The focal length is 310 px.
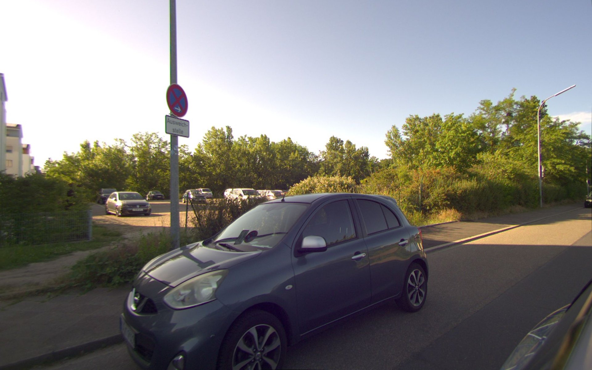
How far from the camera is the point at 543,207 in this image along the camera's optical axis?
2246cm

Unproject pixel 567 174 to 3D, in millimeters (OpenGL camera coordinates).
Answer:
(26990, 652, -29952)

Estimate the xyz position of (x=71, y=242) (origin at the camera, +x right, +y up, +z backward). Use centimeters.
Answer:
(-625, -166, -866)

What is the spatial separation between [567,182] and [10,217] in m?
45.7

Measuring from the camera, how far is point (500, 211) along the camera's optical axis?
17.9 metres

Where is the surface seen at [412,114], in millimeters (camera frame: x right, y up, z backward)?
(15630, 8398, -39644)

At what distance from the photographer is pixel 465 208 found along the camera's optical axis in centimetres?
1509

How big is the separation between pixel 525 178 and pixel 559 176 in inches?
471

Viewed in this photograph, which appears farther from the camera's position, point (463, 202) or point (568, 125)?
point (568, 125)

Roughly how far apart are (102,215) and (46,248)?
12.6 metres

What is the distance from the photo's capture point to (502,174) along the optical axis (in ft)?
65.1

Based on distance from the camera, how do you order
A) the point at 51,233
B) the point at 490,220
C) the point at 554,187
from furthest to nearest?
1. the point at 554,187
2. the point at 490,220
3. the point at 51,233

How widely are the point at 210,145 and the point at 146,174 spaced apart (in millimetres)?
17655

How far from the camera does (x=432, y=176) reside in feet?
53.6

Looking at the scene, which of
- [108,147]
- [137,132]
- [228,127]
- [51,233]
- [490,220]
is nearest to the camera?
[51,233]

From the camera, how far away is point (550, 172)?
29387 mm

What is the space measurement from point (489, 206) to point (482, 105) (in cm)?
2735

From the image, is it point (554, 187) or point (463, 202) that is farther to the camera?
point (554, 187)

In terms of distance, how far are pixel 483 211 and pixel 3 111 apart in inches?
2148

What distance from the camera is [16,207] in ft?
26.9

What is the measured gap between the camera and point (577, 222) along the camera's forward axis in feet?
43.5

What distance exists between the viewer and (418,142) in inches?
1459

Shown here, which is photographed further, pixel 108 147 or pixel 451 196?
pixel 108 147
